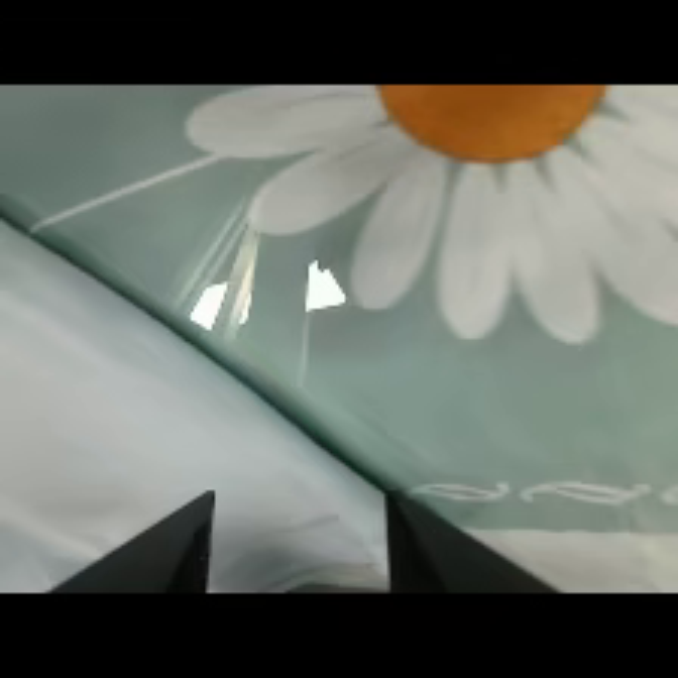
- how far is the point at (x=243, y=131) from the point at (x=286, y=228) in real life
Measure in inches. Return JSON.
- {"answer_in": 1.1}
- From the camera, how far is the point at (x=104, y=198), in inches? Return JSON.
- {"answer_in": 7.2}
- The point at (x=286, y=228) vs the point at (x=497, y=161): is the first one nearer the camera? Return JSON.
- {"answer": false}
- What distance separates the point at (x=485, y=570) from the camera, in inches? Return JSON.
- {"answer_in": 5.6}
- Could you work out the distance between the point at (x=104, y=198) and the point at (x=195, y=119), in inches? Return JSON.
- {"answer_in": 1.6}
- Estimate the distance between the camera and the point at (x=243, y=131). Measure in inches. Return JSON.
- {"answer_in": 6.1}
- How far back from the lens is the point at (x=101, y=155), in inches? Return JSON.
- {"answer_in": 6.8}
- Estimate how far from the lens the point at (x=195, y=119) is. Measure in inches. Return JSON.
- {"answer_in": 6.2}
